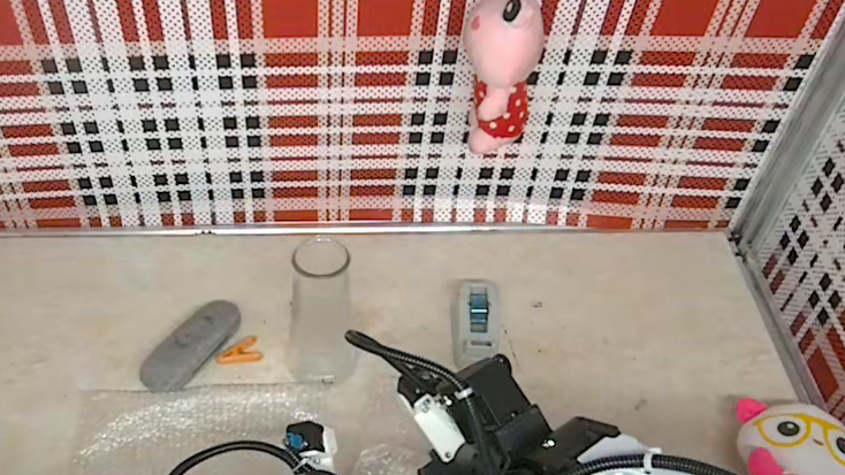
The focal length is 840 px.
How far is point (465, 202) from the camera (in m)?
1.28
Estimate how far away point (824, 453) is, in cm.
91.6
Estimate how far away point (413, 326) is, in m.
1.14
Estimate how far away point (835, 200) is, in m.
1.08
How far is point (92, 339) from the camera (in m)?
1.12
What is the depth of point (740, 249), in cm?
124.9
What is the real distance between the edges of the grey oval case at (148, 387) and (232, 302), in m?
0.16
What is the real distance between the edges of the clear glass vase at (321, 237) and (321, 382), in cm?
21.2
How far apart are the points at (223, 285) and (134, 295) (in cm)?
12.5
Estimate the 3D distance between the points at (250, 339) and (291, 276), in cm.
18.7
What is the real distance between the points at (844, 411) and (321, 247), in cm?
69.6
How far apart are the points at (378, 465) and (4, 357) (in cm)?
52.7
